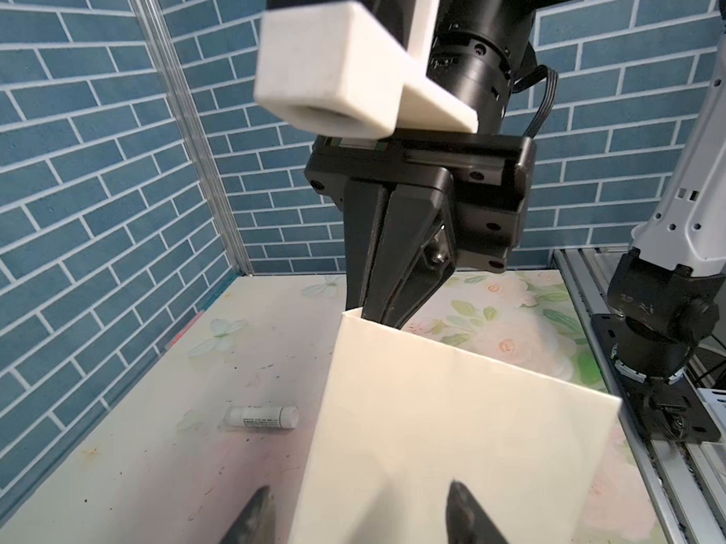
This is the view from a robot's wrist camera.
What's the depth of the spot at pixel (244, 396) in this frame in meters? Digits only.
0.518
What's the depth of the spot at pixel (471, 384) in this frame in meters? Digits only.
0.116
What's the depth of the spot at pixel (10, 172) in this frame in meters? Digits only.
0.463
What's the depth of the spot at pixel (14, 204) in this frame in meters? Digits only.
0.465
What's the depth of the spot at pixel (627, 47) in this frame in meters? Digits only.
0.551
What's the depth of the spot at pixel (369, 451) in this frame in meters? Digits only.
0.124
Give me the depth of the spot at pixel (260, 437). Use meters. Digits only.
0.451
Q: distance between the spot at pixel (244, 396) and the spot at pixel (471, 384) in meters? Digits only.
0.479
